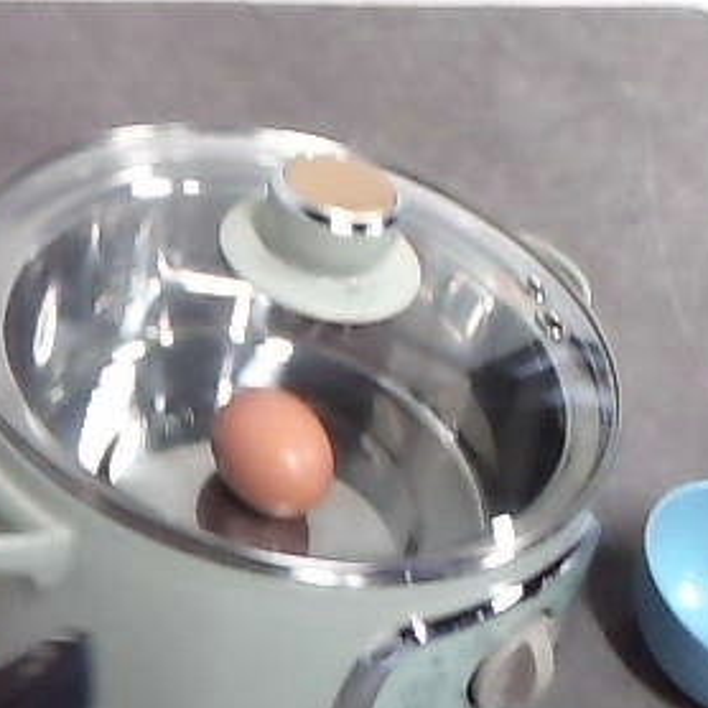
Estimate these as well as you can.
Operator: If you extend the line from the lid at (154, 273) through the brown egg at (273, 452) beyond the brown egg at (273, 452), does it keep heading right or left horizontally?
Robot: Right
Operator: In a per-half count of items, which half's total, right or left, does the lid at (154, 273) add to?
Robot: Left
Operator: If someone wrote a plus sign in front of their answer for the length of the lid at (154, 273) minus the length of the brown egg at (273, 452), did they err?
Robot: No
